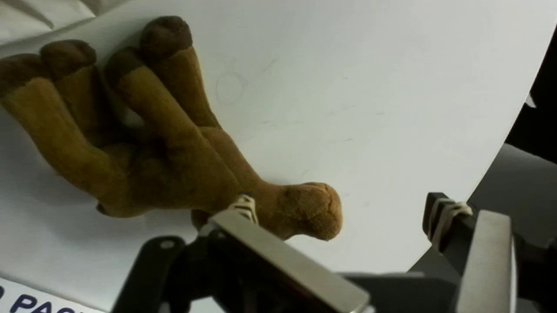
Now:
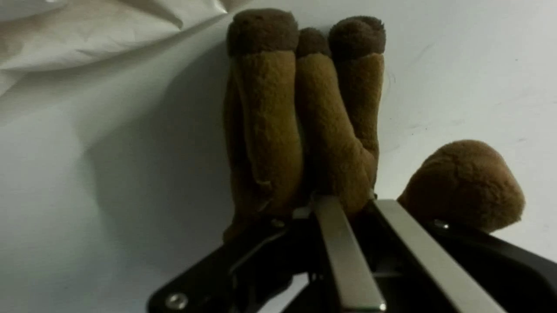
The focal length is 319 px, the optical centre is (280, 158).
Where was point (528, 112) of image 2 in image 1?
[354, 119]
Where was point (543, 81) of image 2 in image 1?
[366, 96]
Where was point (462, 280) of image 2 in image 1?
on the gripper
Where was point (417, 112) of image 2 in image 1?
[266, 112]
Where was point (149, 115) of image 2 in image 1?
hidden
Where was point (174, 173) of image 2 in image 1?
hidden
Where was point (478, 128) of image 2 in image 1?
[315, 128]
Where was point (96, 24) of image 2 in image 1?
out of view
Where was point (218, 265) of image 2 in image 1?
on the gripper
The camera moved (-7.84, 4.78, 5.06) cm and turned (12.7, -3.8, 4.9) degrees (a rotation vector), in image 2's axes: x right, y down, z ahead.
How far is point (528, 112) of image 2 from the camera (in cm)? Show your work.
Same point in image 1: (354, 119)
Lens distortion: small
With the camera's turn undone = (354, 119) rotated by (-12.7, 3.8, -4.9) degrees = (376, 183)
Disparity in x = 376 - 528 = -152 px
Pixels from centre = 376 - 280 = 96 px
Depth = (focal length * move right - pixels from centre * move ahead) / disparity = (319 * (-7.84) - 96 * 5.06) / (-152) = (-2500.96 - 485.76) / (-152) = -2986.72 / (-152) = 19.6 cm
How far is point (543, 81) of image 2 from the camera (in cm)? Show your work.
Same point in image 1: (366, 96)
Lens distortion: small
With the camera's turn undone = (366, 96) rotated by (-12.7, 3.8, -4.9) degrees = (385, 159)
Disparity in x = 385 - 543 = -158 px
Pixels from centre = 385 - 280 = 105 px
Depth = (focal length * move right - pixels from centre * move ahead) / disparity = (319 * (-7.84) - 105 * 5.06) / (-158) = (-2500.96 - 531.3) / (-158) = -3032.26 / (-158) = 19.2 cm
